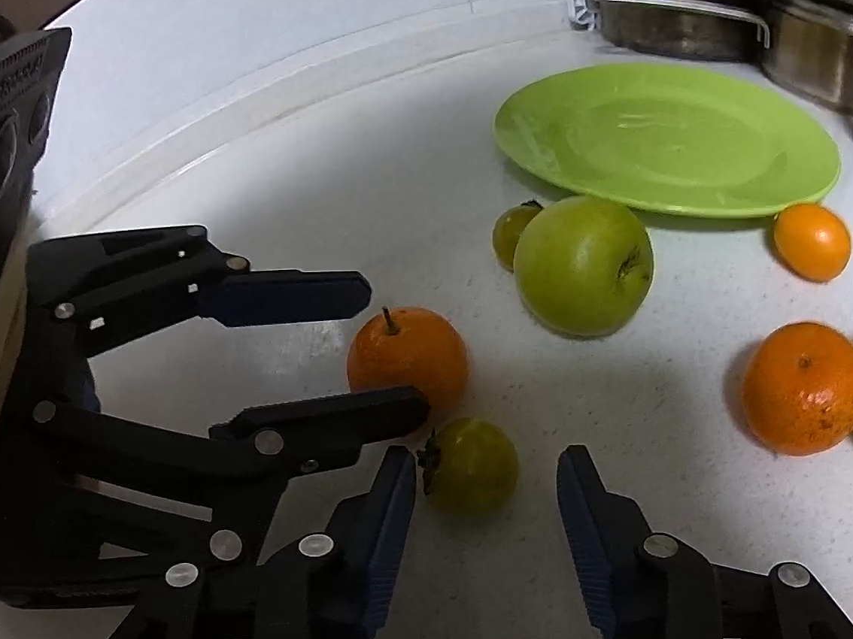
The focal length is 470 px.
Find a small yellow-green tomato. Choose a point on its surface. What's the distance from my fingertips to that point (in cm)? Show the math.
Where the fingertips would meet: pixel (487, 460), depth ≈ 12.9 cm
Small yellow-green tomato: pixel (474, 472), depth ≈ 12.0 cm
Ahead = object depth - fingertip depth = 12.0 - 12.9 = -0.9 cm
Right of the fingertips ≈ -0.4 cm
Down from the fingertips ≈ 0.1 cm
Straight-line distance = √(ahead² + right² + down²) = √((-0.9)² + (-0.4)² + 0.1²) = 1.0 cm
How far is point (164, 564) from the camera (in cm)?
6.6
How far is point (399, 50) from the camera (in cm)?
44.3
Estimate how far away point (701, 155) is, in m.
0.24
